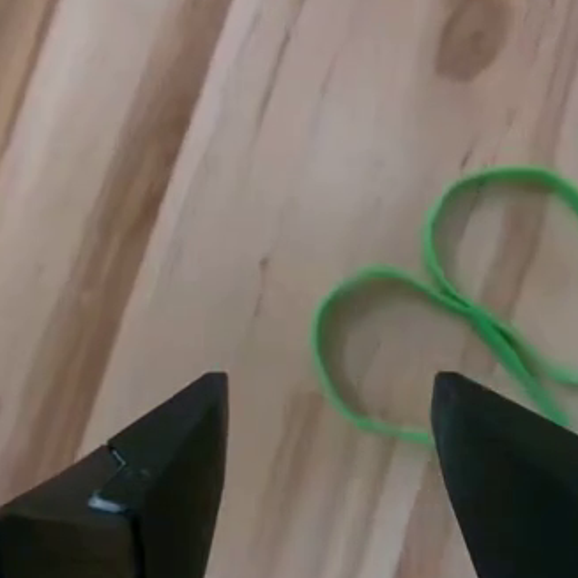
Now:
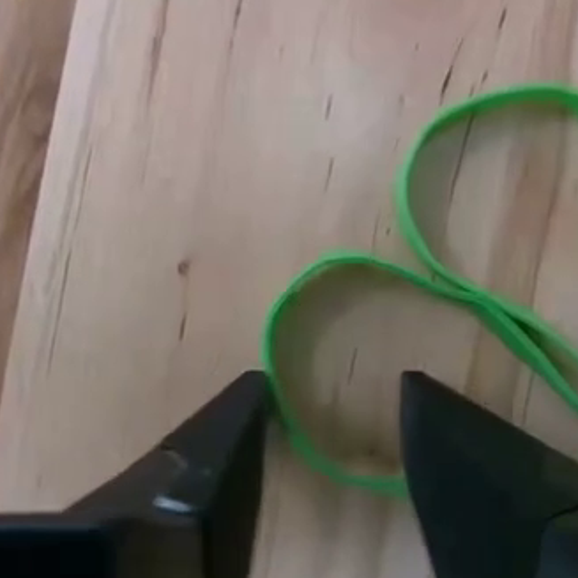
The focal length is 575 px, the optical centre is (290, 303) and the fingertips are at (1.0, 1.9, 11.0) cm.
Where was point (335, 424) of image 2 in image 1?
[360, 392]
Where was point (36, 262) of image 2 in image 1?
[157, 245]
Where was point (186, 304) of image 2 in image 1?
[263, 291]
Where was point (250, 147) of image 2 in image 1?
[322, 183]
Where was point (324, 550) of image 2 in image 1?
[343, 473]
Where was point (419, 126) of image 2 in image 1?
[444, 185]
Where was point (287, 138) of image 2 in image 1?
[349, 181]
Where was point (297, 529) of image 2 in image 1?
[325, 457]
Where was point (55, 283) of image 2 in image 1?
[169, 262]
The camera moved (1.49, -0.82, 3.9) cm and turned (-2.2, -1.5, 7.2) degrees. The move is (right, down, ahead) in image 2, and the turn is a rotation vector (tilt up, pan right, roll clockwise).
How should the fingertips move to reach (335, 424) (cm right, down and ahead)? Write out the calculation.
In image 1: (360, 392)
Lens distortion: small
Without the rotation = (360, 392) rotated by (2.2, 1.5, -7.2) degrees = (384, 359)
Parallax in y = 359 - 424 = -65 px
Pixels from centre = 359 - 303 = 56 px
Depth = (focal length · move down - pixels from centre · move ahead) / parallax = (575 · (-0.82) - 56 · 3.9) / (-65) = (-471.5 - 218.4) / (-65) = -689.9 / (-65) = 10.6 cm
Right of the camera = (x - centre x) · depth / focal length = (335 - 290) · 10.6 / 575 = 0.8 cm
Down from the camera = (y - centre y) · depth / focal length = (424 - 303) · 10.6 / 575 = 2.2 cm
From the fingertips = (right, down, depth) - fingertips = (0.8, 2.2, 10.6) - (1.0, 1.9, 11.0) = (-0.2, 0.3, -0.4) cm
Between the fingers? yes
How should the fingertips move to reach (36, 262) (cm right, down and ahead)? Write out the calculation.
In image 1: (157, 245)
Lens distortion: small
Without the rotation = (157, 245) rotated by (2.2, 1.5, -7.2) degrees = (165, 239)
Parallax in x = 165 - 36 = 129 px
Pixels from centre = 165 - 290 = -125 px
Depth = (focal length · move right - pixels from centre · move ahead) / parallax = (575 · 1.49 - (-125) · 3.9) / 129 = (856.75 - (-487.5)) / 129 = 1344.25 / 129 = 10.4 cm
Right of the camera = (x - centre x) · depth / focal length = (36 - 290) · 10.4 / 575 = -4.6 cm
Down from the camera = (y - centre y) · depth / focal length = (262 - 303) · 10.4 / 575 = -0.7 cm
From the fingertips = (right, down, depth) - fingertips = (-4.6, -0.7, 10.4) - (1.0, 1.9, 11.0) = (-5.6, -2.6, -0.6) cm
Between the fingers? no
